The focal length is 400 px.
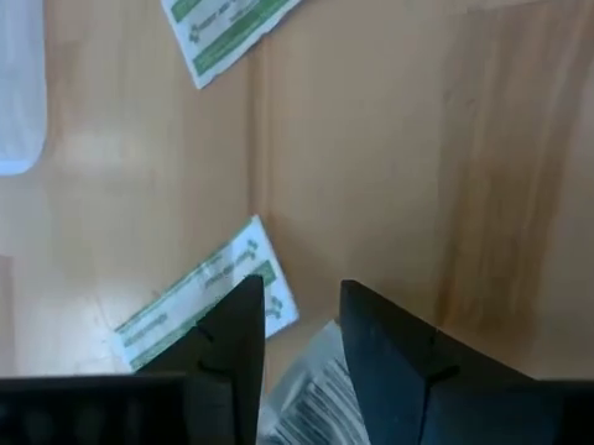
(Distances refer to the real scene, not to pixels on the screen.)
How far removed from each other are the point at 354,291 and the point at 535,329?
46 millimetres

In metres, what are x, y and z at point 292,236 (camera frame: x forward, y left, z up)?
(0.128, 0.002, -0.005)

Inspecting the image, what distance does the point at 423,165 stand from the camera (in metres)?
0.112

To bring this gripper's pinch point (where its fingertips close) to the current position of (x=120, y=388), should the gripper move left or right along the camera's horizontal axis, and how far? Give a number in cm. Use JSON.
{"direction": "left", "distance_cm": 1.8}

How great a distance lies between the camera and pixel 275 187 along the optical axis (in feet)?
0.425

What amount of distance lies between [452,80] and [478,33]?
0.013 m

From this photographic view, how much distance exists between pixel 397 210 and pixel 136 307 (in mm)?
107

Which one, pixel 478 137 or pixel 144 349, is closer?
pixel 478 137

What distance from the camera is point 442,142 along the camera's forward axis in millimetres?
110

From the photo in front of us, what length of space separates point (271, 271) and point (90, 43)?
0.122 metres

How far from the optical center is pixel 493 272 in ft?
0.349

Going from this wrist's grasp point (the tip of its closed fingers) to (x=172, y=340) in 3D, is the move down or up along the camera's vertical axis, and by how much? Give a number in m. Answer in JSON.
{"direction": "down", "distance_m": 0.025}

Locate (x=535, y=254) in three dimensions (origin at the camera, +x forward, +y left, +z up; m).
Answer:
(0.102, -0.058, -0.008)

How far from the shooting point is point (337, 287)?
0.123 metres

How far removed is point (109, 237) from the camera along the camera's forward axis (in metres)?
0.160

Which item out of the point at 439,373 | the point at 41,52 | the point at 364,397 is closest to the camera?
the point at 439,373

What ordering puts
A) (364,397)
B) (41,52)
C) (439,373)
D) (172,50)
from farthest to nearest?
(41,52), (172,50), (364,397), (439,373)

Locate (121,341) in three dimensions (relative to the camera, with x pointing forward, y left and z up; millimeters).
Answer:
(159, 72, -49)

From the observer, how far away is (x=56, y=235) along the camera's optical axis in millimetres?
173

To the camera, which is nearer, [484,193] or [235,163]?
[484,193]

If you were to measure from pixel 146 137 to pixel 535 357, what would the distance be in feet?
0.467

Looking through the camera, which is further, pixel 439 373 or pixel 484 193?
pixel 484 193

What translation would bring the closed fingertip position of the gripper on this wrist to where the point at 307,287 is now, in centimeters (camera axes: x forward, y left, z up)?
(1.7, -0.1, 0.0)

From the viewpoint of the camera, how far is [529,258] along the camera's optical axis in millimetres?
103

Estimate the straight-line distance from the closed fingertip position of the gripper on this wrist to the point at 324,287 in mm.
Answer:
16

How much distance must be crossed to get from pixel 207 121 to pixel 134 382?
4.59 inches

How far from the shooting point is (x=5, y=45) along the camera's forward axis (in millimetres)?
174
